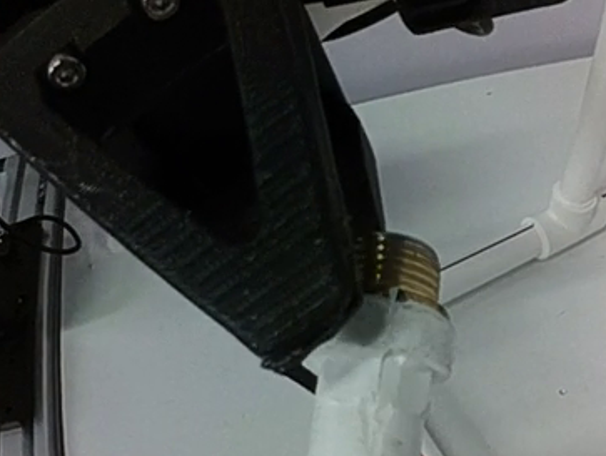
Between the point at (x=525, y=45) and the point at (x=313, y=131), the greater distance from the camera belongs to the point at (x=525, y=45).
The depth at the point at (x=107, y=264) is 18.2 inches.
The range offset of the point at (x=506, y=289) beyond the point at (x=25, y=42) is 11.9 inches.
From the camera's viewpoint, the closer of the point at (x=9, y=388) and the point at (x=479, y=57) is the point at (x=9, y=388).
